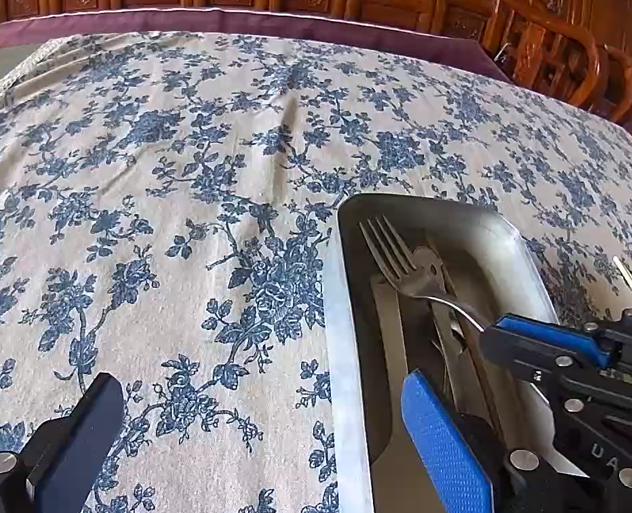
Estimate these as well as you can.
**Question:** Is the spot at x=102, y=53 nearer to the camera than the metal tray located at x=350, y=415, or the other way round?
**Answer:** the metal tray located at x=350, y=415

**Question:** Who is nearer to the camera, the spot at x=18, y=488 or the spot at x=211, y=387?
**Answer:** the spot at x=18, y=488

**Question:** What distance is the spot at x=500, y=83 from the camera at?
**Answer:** about 60 cm

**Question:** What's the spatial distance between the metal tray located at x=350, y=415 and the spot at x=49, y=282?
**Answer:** about 20 cm

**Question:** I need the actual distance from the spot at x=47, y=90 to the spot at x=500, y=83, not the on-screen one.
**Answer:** about 66 cm

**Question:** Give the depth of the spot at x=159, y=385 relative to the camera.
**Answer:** about 20 cm

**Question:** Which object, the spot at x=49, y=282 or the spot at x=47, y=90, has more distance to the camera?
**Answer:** the spot at x=47, y=90

